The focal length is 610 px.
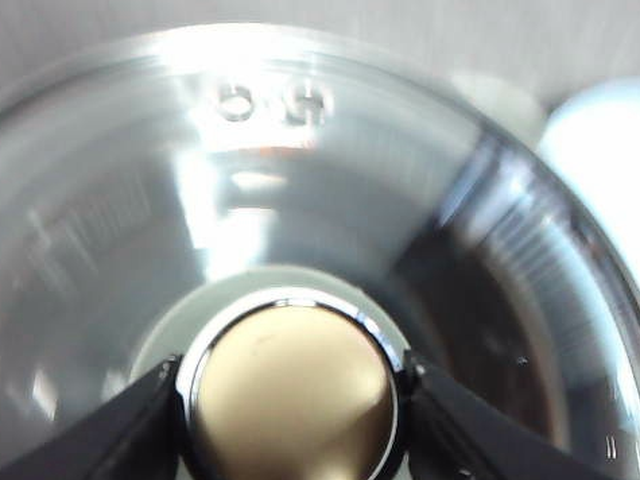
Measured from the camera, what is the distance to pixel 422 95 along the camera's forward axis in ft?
0.596

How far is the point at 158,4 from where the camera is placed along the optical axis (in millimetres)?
400

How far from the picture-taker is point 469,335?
0.189 metres

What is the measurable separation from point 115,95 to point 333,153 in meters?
0.065

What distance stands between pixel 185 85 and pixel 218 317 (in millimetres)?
86

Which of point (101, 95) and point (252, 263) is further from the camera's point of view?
point (252, 263)

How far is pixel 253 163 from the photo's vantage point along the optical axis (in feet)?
0.606

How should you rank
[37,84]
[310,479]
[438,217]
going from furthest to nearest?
[438,217] → [37,84] → [310,479]

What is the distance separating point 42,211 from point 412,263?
11.1 cm

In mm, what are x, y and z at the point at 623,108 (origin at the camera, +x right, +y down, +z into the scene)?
(203, -88, 424)

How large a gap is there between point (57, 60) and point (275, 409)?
34.3 cm

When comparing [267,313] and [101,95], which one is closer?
[267,313]

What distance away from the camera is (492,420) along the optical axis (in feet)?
0.327

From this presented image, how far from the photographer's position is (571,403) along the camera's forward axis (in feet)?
0.573

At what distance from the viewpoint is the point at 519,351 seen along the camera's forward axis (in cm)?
18.3

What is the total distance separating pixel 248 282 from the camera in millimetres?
191

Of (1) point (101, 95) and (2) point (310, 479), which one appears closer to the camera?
(2) point (310, 479)

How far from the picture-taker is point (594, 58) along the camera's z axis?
1.437ft

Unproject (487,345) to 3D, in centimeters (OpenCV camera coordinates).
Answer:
(5.0, 3.2, 18.7)

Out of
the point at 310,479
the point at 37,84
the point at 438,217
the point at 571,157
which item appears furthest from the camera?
the point at 571,157

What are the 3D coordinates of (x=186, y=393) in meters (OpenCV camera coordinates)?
(-0.024, 0.028, 0.111)

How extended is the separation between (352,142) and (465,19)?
0.291 m

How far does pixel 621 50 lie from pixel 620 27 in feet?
0.061
